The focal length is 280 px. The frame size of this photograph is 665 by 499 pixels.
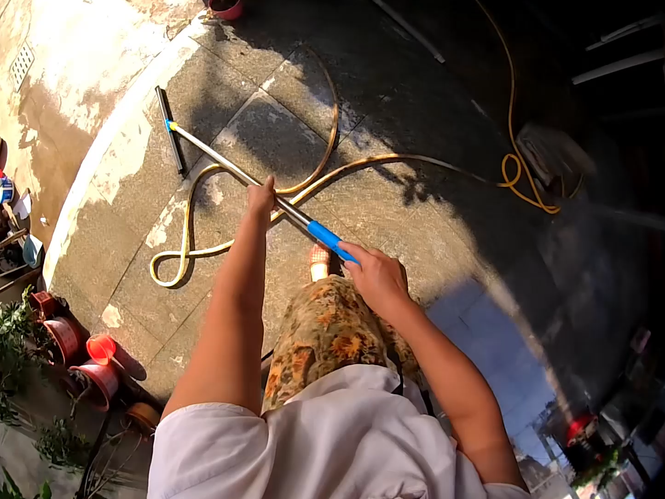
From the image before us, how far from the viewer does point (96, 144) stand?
115.5 centimetres

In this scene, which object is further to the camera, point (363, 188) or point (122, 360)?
point (122, 360)

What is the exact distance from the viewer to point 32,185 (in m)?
1.241

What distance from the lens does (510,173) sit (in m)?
1.214

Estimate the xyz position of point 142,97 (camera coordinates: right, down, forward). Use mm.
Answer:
(-987, -806, 1087)

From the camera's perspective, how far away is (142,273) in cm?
131.6

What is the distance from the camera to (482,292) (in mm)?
1410

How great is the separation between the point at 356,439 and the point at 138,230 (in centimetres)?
149.6

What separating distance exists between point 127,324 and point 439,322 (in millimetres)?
1866

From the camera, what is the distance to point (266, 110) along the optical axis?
1135mm

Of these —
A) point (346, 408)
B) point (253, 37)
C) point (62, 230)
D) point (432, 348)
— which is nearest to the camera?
point (346, 408)

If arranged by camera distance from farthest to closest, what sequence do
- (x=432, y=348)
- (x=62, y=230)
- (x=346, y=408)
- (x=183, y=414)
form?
(x=62, y=230)
(x=432, y=348)
(x=346, y=408)
(x=183, y=414)

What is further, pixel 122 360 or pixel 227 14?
pixel 122 360

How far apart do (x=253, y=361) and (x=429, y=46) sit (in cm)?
144.7

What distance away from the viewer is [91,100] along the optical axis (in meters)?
1.127

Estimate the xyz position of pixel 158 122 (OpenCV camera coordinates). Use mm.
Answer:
(-865, -640, 1125)

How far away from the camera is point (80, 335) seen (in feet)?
4.318

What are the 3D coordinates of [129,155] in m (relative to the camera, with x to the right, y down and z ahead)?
(-1.070, -0.495, 1.155)

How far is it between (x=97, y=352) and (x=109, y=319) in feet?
0.837

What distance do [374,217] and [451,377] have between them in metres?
0.989

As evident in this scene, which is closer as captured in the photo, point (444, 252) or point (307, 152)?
point (307, 152)

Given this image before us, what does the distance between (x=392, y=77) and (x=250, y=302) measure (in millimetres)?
1175

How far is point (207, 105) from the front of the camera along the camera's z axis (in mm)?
1114
